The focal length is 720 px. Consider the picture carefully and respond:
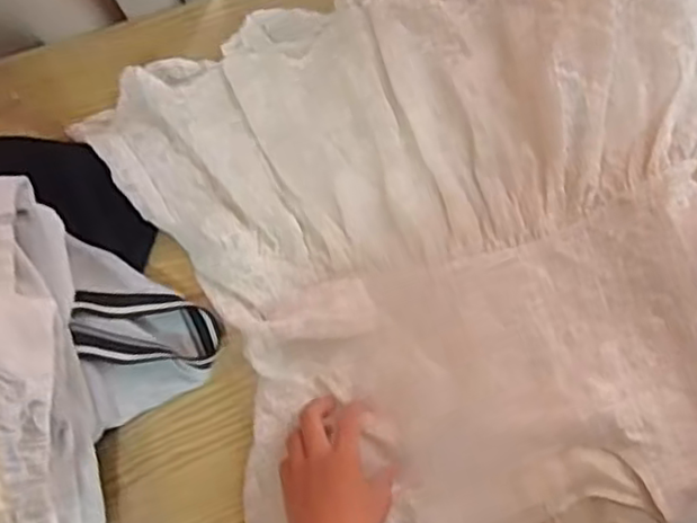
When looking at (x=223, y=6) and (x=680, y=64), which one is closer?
(x=680, y=64)

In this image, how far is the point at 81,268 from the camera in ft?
1.958

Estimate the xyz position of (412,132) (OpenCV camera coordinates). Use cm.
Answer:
(6.0, -11.0, 62.0)

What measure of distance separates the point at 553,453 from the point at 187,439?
0.286m

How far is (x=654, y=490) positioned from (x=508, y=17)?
0.431 meters

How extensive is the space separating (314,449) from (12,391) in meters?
0.194

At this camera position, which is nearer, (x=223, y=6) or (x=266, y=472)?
(x=266, y=472)

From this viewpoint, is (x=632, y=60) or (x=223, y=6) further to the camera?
(x=223, y=6)

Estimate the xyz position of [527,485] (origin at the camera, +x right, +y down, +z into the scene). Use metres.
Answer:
(0.139, 0.172, 0.528)

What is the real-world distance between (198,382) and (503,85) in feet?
1.184

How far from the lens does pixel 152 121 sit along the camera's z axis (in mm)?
645

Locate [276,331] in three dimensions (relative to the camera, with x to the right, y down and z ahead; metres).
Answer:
(-0.050, 0.054, 0.563)

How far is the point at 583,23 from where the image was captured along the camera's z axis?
0.605 m

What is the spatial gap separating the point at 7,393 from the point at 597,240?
0.439 meters

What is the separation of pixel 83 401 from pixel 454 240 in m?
0.305

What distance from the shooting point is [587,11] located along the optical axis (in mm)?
610

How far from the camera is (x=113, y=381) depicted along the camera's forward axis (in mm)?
586

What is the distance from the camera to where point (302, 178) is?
0.622 metres

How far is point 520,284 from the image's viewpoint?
58.0cm

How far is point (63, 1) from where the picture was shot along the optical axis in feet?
2.308

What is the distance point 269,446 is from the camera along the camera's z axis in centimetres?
56.2
